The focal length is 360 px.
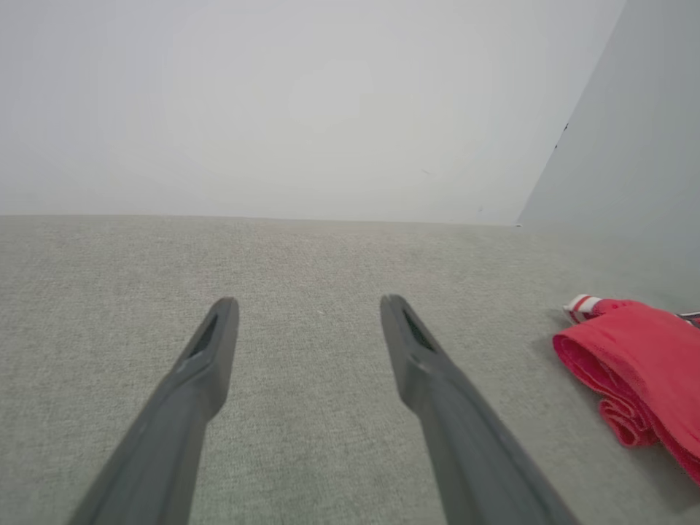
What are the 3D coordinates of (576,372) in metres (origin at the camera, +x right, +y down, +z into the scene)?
(0.151, 0.074, 0.255)

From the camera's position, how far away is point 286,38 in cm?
44.0

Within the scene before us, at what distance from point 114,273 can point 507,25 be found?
627 mm

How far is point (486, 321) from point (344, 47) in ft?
1.32

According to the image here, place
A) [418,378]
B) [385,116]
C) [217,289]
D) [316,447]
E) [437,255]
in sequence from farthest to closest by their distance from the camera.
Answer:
[385,116] > [437,255] > [217,289] > [316,447] > [418,378]

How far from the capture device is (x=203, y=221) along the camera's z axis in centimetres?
34.8

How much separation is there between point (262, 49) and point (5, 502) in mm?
485

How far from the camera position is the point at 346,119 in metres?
0.54

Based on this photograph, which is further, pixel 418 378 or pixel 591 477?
pixel 591 477

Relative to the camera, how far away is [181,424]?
0.07m

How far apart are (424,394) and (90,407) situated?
17.5cm

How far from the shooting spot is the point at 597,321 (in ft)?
0.86

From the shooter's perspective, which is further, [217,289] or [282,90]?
[282,90]

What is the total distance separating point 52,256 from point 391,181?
502 millimetres

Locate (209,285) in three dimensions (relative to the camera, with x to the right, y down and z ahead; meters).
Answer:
(-0.105, 0.017, 0.259)

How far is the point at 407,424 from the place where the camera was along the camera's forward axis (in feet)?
0.66

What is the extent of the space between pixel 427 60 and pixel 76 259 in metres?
0.52

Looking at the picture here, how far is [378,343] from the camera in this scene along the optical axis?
244 millimetres

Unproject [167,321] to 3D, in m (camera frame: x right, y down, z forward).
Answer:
(-0.118, 0.039, 0.222)

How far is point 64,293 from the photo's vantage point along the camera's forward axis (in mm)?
225

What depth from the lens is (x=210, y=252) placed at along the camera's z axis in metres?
0.30

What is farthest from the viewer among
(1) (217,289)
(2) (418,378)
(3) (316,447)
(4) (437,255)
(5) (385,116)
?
(5) (385,116)

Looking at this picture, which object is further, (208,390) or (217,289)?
(217,289)
